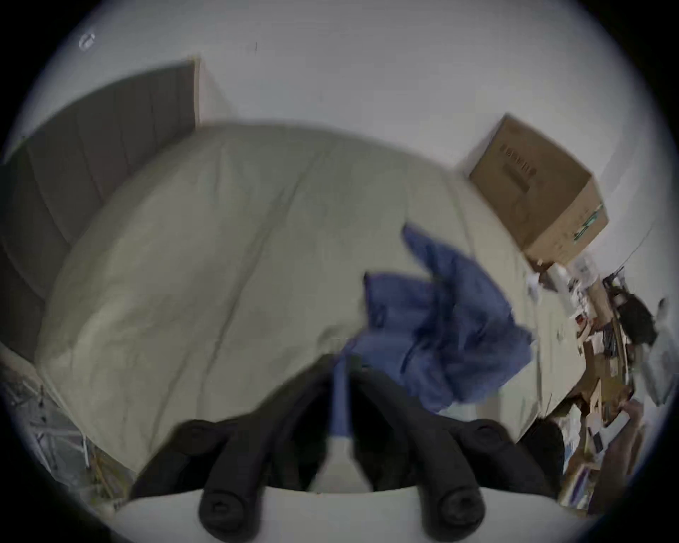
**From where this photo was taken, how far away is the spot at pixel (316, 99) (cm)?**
66.8 cm

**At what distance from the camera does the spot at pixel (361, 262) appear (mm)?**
355 mm

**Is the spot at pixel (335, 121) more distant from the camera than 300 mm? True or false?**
True

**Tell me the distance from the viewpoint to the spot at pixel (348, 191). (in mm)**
483 mm

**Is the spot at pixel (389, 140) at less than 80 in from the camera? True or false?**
True

